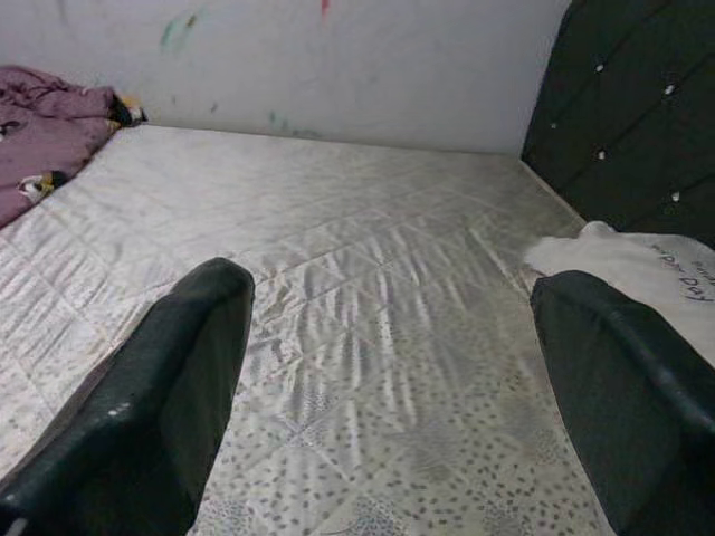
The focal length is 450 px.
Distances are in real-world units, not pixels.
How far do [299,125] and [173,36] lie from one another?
1.360 ft

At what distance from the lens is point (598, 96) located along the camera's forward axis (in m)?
1.09

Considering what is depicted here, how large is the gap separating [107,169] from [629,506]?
121.7cm

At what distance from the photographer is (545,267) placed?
0.76 metres

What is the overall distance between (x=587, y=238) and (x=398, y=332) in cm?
35.7

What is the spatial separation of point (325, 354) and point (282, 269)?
21.8 cm

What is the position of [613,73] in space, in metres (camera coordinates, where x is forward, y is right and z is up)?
(1.044, 0.584, 0.441)

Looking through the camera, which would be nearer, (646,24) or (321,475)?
(321,475)

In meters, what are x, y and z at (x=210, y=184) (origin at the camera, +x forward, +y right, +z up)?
(1.067, -0.350, 0.187)

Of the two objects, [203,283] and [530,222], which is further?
[530,222]

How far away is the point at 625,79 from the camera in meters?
1.01

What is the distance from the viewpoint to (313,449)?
526 millimetres

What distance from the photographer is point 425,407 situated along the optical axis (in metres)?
0.60

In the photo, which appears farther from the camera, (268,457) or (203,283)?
(268,457)

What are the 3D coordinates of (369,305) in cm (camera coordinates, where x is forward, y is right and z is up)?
(76.1, 1.6, -6.8)

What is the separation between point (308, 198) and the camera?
1063mm

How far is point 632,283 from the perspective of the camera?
62.4 centimetres

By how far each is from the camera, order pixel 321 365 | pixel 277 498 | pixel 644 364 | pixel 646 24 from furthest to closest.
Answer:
1. pixel 646 24
2. pixel 321 365
3. pixel 277 498
4. pixel 644 364

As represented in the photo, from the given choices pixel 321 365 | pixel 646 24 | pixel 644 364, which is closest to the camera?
pixel 644 364

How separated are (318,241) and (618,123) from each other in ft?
2.38

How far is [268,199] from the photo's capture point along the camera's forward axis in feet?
3.39

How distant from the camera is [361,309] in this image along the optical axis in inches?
29.43

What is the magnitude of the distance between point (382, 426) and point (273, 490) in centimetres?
15.2
